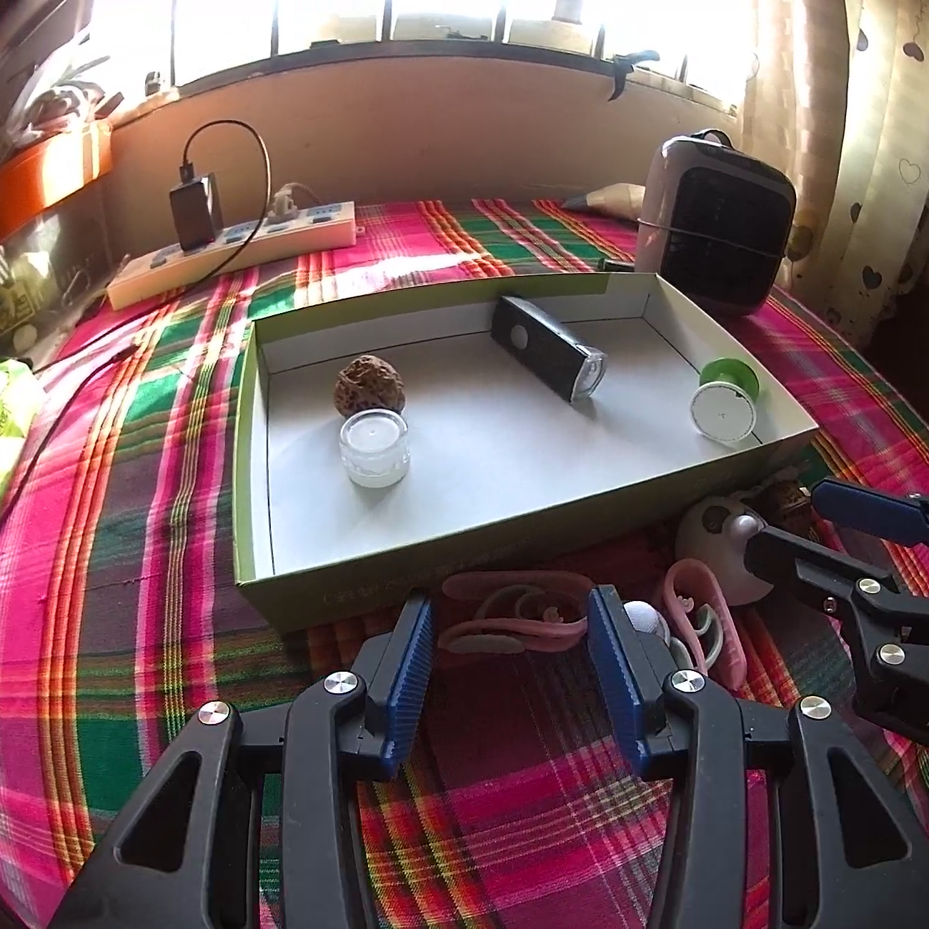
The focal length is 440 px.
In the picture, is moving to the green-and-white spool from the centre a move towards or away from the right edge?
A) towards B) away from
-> A
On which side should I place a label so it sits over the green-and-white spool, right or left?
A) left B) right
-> B
